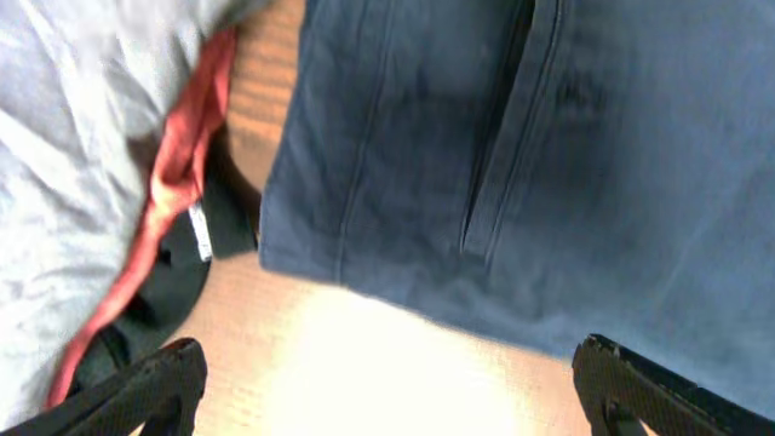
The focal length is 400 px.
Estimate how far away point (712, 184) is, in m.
0.197
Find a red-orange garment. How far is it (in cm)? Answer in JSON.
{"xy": [183, 159], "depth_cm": 18.9}
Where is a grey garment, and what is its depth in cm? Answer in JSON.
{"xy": [73, 145], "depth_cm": 18.4}
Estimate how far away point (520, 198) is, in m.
0.202
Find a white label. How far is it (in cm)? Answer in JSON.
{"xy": [200, 234], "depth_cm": 20.0}
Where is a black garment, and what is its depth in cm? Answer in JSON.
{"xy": [171, 277], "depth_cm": 21.2}
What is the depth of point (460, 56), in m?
0.207
